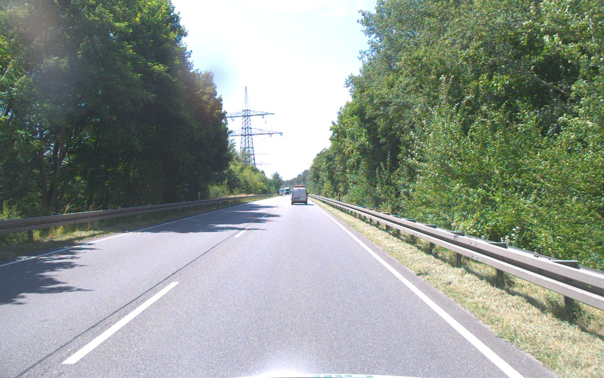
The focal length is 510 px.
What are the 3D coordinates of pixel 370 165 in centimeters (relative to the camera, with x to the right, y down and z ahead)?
(519, -163, 4181)

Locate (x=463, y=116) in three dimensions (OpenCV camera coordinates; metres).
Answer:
(5.89, -2.51, 19.16)

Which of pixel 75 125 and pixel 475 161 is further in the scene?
pixel 75 125

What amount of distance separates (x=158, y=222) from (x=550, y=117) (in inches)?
654

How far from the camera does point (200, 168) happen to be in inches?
1674

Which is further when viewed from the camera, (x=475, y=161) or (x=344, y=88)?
(x=344, y=88)

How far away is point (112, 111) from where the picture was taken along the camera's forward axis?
2428cm

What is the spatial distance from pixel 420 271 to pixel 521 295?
275cm

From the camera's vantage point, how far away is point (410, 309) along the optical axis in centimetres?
654

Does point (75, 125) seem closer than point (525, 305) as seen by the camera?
No

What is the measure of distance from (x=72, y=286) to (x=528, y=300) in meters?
6.70

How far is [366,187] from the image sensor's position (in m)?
39.9

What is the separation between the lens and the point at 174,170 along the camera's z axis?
41.8 metres

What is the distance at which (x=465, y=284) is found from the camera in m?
7.96

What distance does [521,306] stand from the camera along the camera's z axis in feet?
20.6

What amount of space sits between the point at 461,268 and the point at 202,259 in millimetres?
5463

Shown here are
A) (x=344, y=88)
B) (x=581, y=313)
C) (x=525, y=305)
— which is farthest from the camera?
(x=344, y=88)

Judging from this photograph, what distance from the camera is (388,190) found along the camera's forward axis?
34.2 metres

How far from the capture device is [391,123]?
28.9 metres

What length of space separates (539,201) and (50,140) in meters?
23.1

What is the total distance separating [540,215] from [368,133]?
887 inches

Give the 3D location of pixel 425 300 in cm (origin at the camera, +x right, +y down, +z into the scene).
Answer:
(167, 154, 719)

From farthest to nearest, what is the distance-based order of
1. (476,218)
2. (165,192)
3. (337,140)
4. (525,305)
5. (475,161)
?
(337,140) > (165,192) > (475,161) > (476,218) > (525,305)
